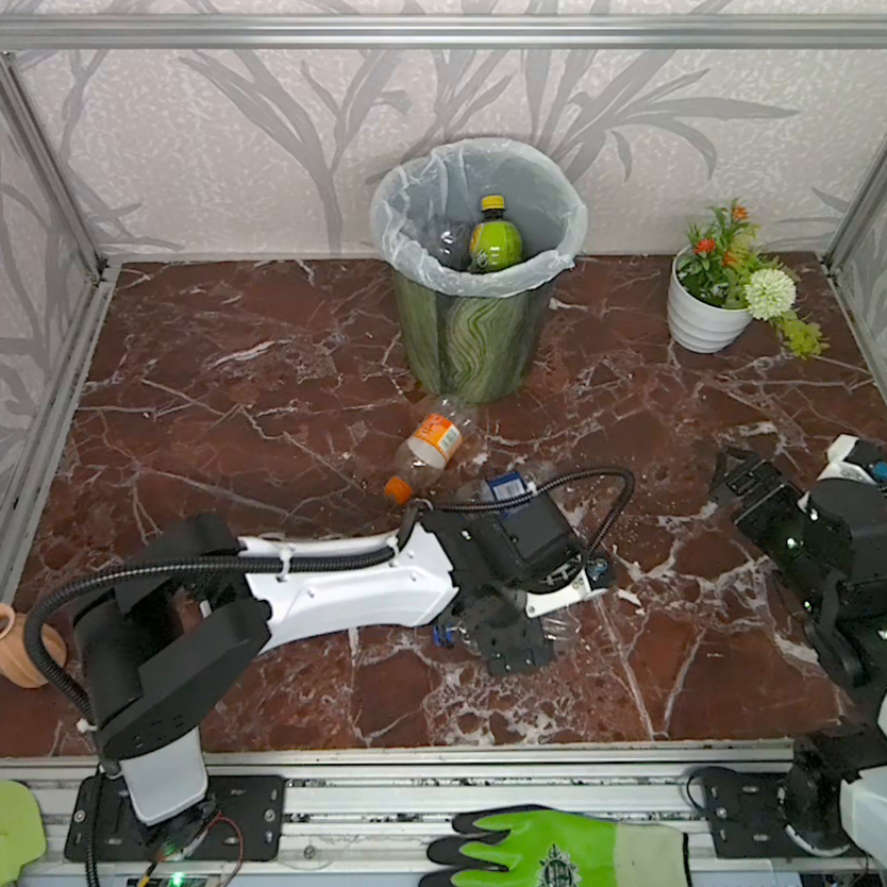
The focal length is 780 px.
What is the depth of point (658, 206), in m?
1.210
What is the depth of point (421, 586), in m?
0.565
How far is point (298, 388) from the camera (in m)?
1.085
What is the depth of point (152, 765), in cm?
55.3
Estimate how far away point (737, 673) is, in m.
0.841
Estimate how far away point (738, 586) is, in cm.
90.1
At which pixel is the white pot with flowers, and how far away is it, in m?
(723, 279), 1.029 m
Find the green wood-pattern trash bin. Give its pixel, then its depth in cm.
(469, 351), 96.2 cm
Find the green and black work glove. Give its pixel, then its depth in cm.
(537, 872), 70.9 cm
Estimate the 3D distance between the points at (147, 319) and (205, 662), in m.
0.807
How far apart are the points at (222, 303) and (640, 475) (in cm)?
65.2
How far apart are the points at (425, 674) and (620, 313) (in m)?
0.589
